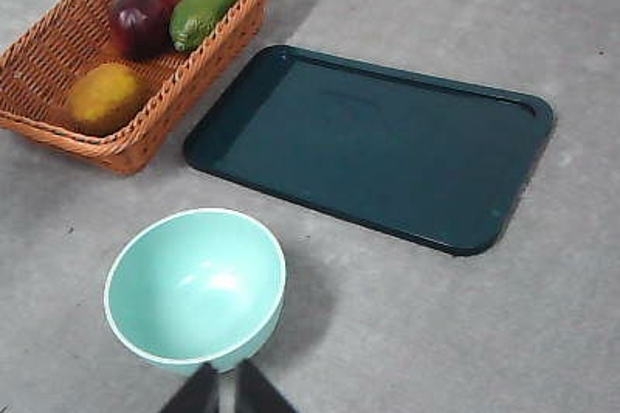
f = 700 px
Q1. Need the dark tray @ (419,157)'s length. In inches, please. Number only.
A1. 11

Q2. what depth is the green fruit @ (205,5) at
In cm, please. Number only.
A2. 64

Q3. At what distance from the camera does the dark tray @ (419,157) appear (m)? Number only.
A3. 0.54

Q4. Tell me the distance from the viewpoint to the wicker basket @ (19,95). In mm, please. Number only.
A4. 660

